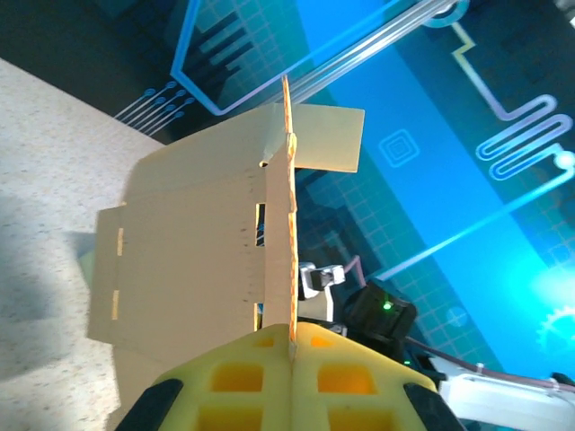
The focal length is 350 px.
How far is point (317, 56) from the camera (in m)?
0.831
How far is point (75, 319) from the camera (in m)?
0.338
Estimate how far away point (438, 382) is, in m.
0.421
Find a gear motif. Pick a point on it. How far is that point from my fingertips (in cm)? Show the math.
Where the fingertips would meet: at (292, 343), depth: about 9.3 cm
Gear motif: at (555, 332), depth: about 73.7 cm
Forward = object depth - fingertip depth = 73.7 - 9.3 = 64.4 cm
Right of the fingertips: about 57.0 cm
Down from the fingertips: about 21.6 cm
Straight-line distance = sqrt(forward^2 + right^2 + down^2) = sqrt(64.4^2 + 57.0^2 + 21.6^2) = 88.7 cm
